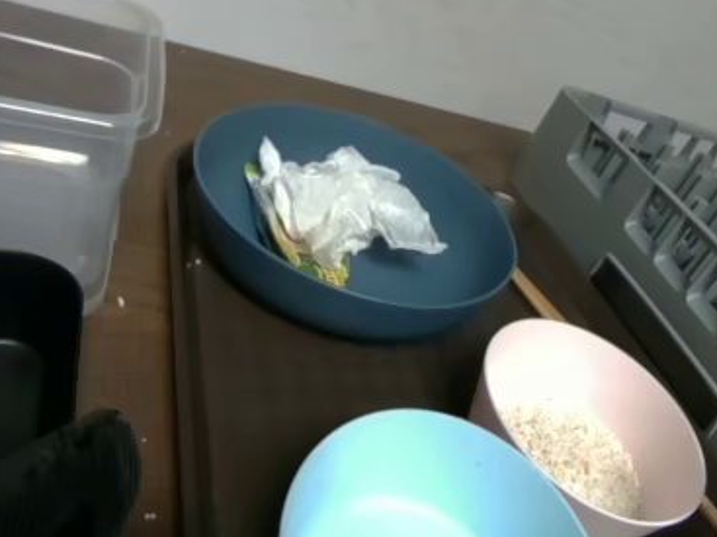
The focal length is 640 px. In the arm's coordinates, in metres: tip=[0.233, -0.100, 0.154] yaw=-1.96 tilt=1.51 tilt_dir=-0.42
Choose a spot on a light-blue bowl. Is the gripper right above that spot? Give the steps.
Light-blue bowl: pixel (411, 491)
Going straight down, the gripper lands: below the picture
Error right in the picture ≈ 0.057 m
Error up in the picture ≈ 0.106 m
Picture right, in the arm's axes = (cos(yaw), sin(yaw)) = (cos(-1.96), sin(-1.96)) = (-0.379, -0.925)
Picture up, in the arm's axes = (-sin(yaw), cos(yaw)) = (0.925, -0.379)
Move = error right × picture right + error up × picture up = 0.057 × (-0.379, -0.925) + 0.106 × (0.925, -0.379) = (0.076, -0.093) m
Target = tip + move = (0.233, -0.100) + (0.076, -0.093) = (0.309, -0.193) m
Length of the move = √(0.076² + (-0.093)²) = 0.120 m
Lined up (within 0.02 m)? 0.120 ≥ 0.02, so no
